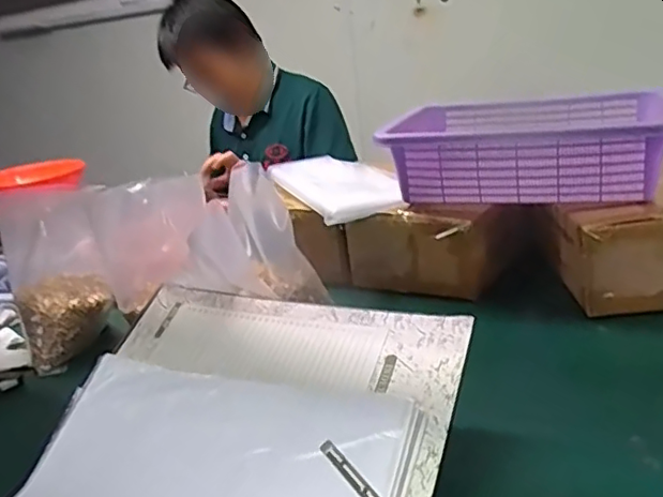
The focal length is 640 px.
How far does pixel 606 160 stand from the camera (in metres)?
0.769

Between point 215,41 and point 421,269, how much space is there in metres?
0.783

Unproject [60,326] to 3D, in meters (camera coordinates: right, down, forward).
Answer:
(-0.354, 0.101, 0.847)

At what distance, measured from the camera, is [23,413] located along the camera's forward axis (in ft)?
2.592

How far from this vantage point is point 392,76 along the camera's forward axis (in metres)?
2.091

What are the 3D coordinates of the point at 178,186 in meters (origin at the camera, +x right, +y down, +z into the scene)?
(-0.212, -0.085, 0.895)

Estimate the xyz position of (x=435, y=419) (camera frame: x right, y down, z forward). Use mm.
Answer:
(84, 138, 517)

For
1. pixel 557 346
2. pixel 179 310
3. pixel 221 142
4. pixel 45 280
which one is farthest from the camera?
pixel 221 142

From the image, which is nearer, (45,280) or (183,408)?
(183,408)

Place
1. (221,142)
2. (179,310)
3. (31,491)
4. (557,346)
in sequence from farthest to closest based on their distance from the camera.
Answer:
(221,142) > (557,346) > (179,310) > (31,491)

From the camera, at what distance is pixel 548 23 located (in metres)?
1.844

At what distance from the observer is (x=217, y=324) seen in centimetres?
68.0

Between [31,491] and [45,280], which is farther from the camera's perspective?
[45,280]

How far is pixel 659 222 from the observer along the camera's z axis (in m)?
0.735

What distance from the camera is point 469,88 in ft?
6.511

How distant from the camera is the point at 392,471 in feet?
1.566

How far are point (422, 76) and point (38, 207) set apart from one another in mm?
1415

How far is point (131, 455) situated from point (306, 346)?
183 mm

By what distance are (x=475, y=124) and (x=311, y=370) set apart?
2.059 ft

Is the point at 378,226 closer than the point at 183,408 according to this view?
No

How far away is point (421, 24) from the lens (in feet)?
6.530

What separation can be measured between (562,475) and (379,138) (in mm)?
488

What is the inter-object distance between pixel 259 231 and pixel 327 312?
0.186 meters
